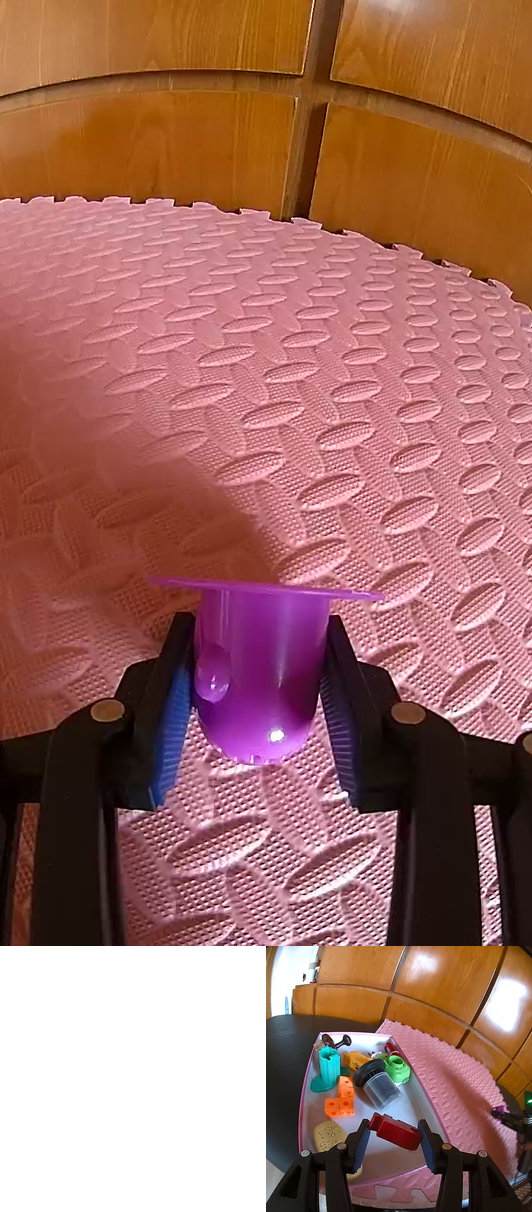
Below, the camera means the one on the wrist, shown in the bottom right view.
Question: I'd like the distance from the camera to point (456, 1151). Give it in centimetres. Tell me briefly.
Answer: Its depth is about 6.6 cm.

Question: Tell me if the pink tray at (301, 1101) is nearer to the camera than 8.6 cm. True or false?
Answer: false

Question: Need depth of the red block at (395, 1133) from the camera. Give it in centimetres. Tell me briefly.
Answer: 9.7 cm from the camera.

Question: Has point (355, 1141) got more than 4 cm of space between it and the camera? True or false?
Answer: true

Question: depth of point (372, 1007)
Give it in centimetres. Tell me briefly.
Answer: Looks like 48.4 cm.

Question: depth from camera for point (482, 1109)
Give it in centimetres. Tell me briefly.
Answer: It's roughly 29.7 cm from the lens.

